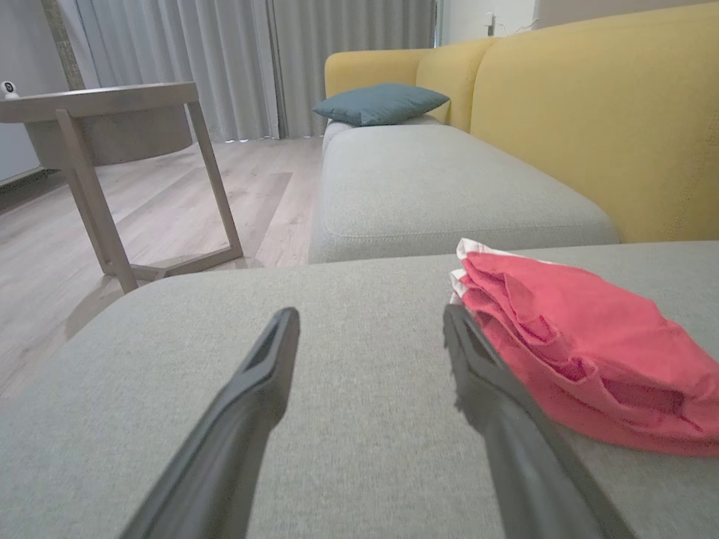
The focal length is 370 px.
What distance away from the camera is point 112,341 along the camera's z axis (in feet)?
1.150

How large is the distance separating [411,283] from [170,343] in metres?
0.243

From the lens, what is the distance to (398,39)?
3311 millimetres

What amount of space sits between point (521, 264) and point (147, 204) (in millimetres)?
2086

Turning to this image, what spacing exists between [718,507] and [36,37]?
153.47 inches

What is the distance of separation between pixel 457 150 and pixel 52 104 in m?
0.940

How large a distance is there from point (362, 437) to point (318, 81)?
3707 mm

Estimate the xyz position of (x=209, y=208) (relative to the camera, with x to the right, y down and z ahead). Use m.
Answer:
(-0.738, -0.300, 1.834)

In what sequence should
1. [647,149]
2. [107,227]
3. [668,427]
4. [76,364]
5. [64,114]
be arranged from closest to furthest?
[668,427] → [76,364] → [647,149] → [64,114] → [107,227]

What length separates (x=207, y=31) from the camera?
126.10 inches

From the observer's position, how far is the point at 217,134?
357.1 centimetres

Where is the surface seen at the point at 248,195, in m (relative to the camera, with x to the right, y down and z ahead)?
(-0.587, -0.390, 1.974)

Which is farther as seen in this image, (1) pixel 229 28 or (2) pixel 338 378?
(1) pixel 229 28

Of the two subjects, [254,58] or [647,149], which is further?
[254,58]

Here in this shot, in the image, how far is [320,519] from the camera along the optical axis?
18.8 cm

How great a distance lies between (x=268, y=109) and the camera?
3491 mm

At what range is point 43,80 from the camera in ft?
8.627

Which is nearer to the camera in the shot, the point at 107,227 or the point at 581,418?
the point at 581,418

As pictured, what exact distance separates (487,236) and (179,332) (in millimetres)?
487

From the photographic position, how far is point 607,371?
192mm

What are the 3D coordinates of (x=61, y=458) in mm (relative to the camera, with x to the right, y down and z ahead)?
(-200, 126, 236)

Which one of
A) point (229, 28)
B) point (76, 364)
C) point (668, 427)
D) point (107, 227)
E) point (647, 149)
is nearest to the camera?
point (668, 427)

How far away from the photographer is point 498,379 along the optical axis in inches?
2.97
